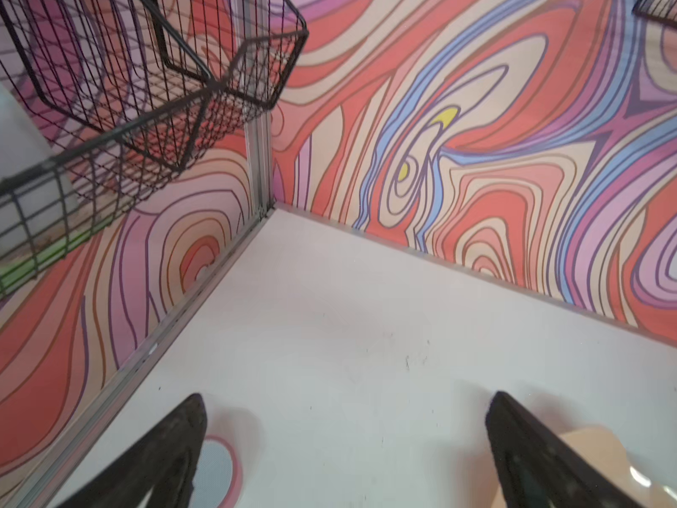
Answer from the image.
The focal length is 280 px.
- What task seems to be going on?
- Unclear; perhaps tabletop object handling.
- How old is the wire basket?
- I can't tell the basket's age from the photo.
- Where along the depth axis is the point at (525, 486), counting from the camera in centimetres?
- 7.2 cm
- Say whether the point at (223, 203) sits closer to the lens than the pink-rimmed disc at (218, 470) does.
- No
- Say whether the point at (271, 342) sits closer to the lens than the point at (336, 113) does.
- Yes
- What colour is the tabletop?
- The tabletop is white.
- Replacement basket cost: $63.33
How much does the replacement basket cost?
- $63.33
